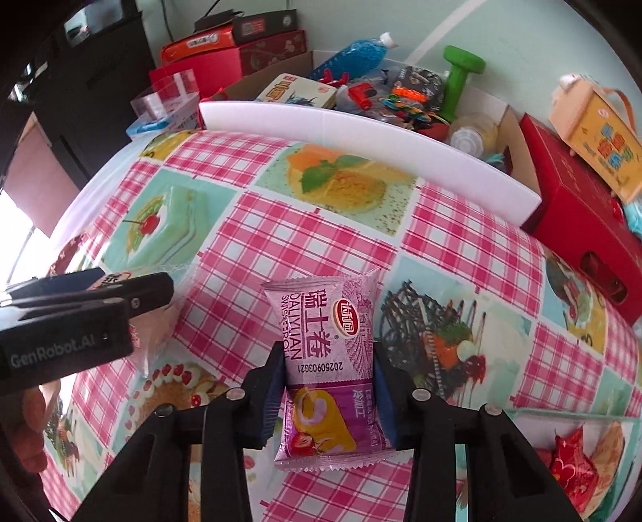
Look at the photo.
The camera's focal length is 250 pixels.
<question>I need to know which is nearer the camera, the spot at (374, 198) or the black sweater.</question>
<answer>Not in the image</answer>
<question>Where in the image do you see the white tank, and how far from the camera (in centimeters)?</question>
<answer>Not in the image</answer>
